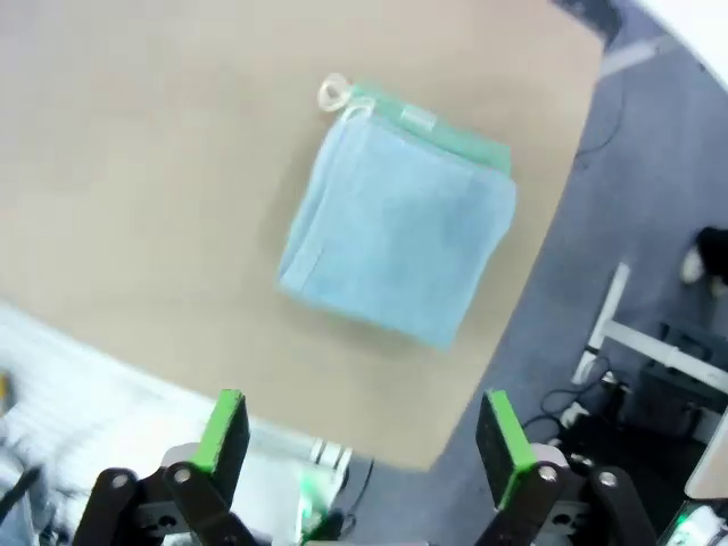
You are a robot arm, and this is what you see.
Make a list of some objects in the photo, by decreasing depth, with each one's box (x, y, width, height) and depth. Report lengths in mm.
- green towel: [351, 84, 160, 93]; 371 mm
- light blue towel: [280, 113, 235, 235]; 365 mm

